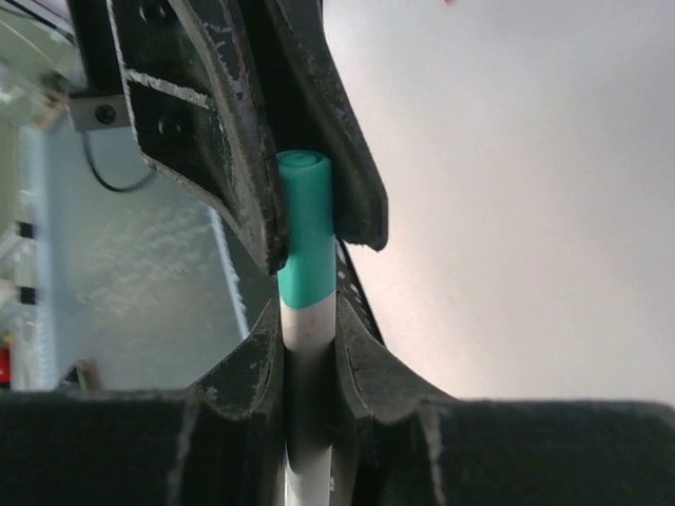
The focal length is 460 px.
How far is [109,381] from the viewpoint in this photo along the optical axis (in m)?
0.526

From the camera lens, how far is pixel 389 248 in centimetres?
37.1

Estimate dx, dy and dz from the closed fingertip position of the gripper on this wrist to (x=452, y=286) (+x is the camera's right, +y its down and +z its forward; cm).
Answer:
(9.2, 0.7, 18.8)

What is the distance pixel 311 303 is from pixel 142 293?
48.8 centimetres

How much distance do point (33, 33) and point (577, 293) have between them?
2.975 feet

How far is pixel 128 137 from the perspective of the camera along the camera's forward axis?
0.622 metres

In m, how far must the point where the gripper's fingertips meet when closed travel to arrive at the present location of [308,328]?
0.051

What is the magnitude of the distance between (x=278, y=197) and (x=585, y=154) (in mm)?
292

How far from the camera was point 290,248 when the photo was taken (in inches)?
3.50

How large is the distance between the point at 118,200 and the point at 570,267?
0.545 metres

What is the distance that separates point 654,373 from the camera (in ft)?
0.867

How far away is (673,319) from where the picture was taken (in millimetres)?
265

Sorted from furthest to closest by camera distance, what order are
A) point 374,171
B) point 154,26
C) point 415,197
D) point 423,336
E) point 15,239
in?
point 15,239 → point 415,197 → point 423,336 → point 154,26 → point 374,171

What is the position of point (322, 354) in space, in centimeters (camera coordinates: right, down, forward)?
(-0.4, 2.3, 10.1)

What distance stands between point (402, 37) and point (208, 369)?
363 mm

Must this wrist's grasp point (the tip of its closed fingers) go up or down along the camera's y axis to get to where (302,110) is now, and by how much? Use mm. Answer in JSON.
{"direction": "up", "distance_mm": 46}

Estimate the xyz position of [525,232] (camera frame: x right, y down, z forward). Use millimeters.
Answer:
(129, -14, 318)

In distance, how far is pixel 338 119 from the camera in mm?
85

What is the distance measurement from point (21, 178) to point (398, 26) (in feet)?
2.429

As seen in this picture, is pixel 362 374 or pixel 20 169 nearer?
pixel 362 374

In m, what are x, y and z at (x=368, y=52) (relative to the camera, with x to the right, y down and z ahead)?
(0.029, -0.189, 0.429)

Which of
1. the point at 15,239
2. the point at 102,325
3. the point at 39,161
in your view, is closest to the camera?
the point at 102,325

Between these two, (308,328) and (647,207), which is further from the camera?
(647,207)

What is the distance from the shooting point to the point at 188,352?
464 mm

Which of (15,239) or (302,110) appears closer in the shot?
(302,110)

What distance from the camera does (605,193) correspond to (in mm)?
297

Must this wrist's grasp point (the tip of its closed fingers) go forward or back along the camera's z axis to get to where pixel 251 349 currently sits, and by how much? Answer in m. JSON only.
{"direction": "back", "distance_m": 0.053}
